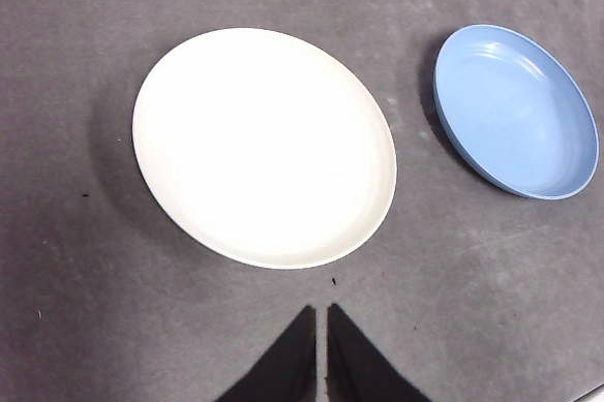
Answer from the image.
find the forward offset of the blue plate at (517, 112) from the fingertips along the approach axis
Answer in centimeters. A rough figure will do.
40 centimeters.
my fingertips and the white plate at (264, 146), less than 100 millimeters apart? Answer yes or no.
No.
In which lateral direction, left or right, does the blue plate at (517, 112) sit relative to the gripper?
Right.
